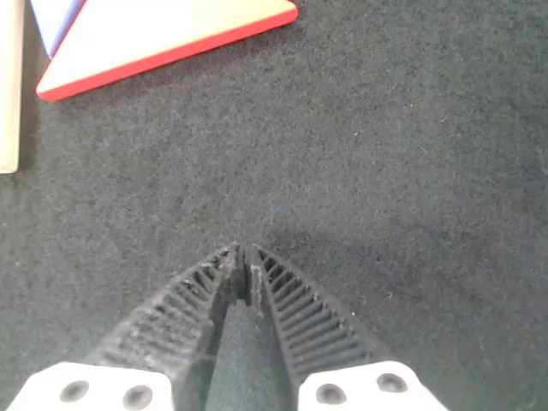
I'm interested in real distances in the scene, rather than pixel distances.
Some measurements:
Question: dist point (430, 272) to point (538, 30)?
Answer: 97 mm or so.

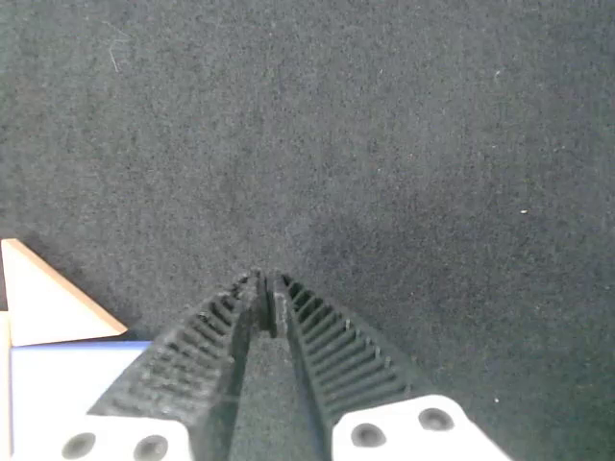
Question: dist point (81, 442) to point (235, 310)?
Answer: 45 mm or so.

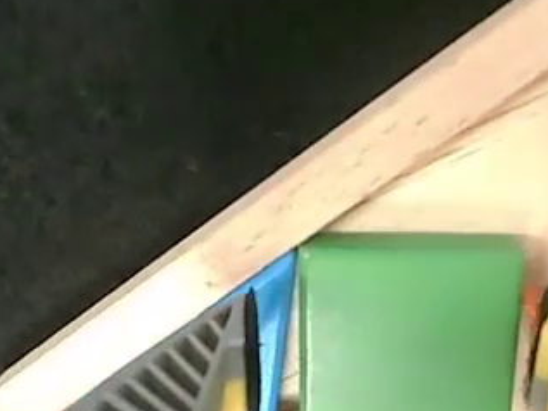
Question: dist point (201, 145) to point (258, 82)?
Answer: 14 mm or so.

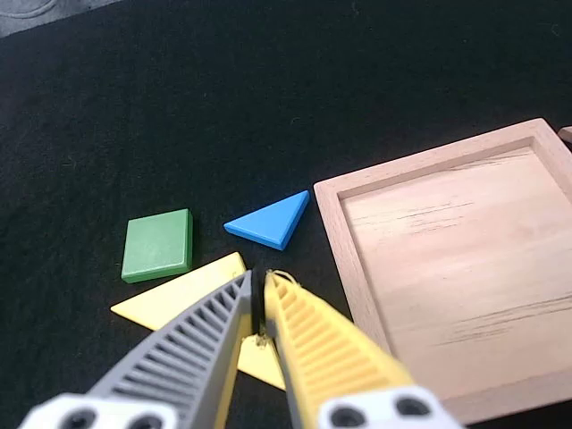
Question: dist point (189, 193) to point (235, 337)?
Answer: 134 mm or so.

